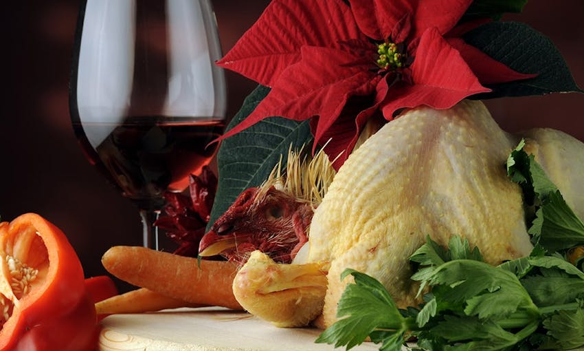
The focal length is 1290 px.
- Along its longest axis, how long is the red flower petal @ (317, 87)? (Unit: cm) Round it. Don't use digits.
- nine centimetres
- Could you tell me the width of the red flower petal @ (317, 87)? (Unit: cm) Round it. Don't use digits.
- four centimetres
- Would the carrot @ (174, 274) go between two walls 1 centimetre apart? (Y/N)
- N
